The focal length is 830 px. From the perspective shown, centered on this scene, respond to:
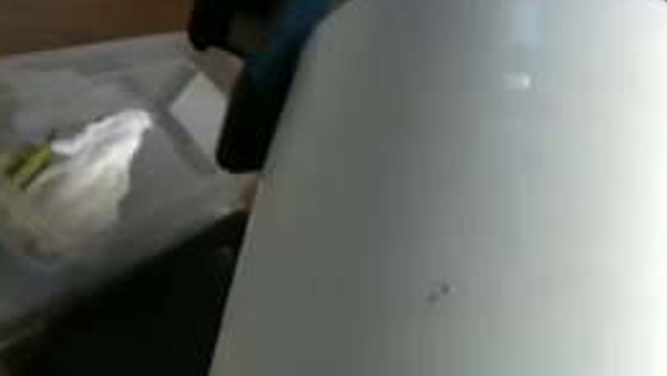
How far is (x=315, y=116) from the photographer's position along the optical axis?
9.8cm

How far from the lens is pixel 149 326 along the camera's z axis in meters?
0.625

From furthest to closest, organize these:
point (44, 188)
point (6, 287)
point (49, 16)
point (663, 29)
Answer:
point (49, 16), point (44, 188), point (6, 287), point (663, 29)

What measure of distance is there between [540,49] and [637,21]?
1.5 cm

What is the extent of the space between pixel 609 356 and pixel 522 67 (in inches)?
1.29

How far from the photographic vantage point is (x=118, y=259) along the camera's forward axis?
59.2 centimetres

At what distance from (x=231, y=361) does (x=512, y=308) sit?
3.1 centimetres

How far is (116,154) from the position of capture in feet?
2.331

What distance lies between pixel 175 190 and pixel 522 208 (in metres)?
0.697

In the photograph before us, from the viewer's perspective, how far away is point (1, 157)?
24.84 inches

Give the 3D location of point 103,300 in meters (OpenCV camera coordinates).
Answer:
(-0.157, 0.079, 0.610)

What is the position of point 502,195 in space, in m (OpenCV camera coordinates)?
(0.017, 0.001, 0.080)

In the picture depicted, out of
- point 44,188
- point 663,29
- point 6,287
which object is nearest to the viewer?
point 663,29

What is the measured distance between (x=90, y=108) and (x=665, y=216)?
66.9cm

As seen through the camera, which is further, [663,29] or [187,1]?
[187,1]

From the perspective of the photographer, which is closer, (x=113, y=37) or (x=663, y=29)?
(x=663, y=29)

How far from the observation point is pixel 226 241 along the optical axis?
74.5 cm

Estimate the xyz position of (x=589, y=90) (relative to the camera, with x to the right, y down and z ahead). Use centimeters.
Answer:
(2.8, -1.1, 8.7)

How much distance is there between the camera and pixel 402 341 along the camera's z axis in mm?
75

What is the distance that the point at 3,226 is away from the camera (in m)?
0.491

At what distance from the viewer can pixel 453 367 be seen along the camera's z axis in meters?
0.072

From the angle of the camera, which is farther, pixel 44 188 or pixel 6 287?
pixel 44 188

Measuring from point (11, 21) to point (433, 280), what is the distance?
0.770 metres
